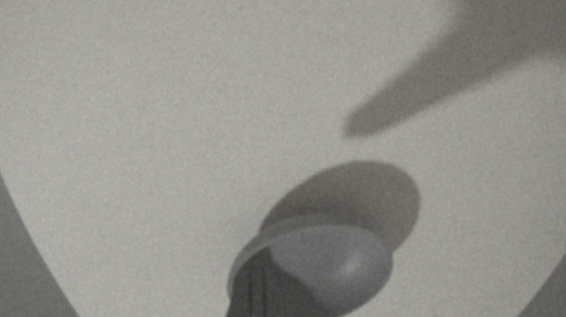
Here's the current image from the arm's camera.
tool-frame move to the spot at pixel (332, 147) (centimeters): right 4 / up 2 / forward 6
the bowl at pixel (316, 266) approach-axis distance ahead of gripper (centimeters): 6
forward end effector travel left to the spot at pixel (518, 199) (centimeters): 7
